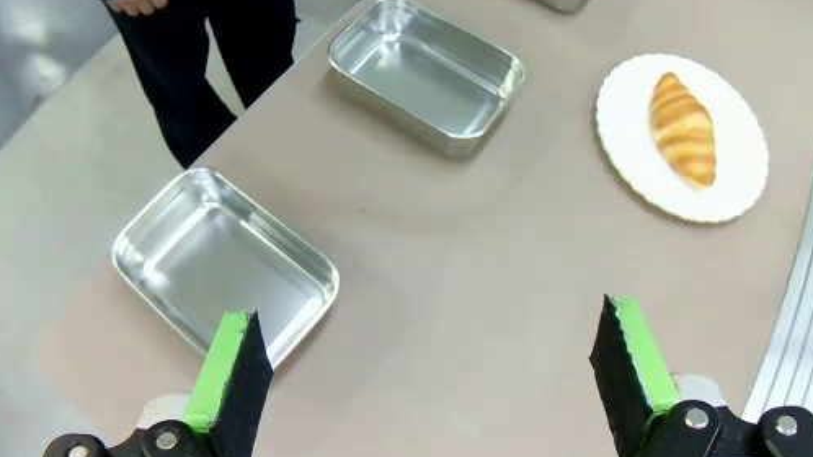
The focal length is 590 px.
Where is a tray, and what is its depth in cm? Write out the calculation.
Location: (226, 266)
Edge pixels: (176, 328), (273, 215)
Size in the image = √((273 - 176)² + (328 - 215)²) = 149 px
Actual size ≈ 12.9 cm
Depth = focal length × actual size / size in the image = 590 × 12.9 / 149 = 51.1 cm
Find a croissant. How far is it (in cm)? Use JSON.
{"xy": [683, 126], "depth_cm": 58.7}
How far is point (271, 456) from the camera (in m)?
0.454
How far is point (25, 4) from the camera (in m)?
1.965
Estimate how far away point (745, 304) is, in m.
0.525
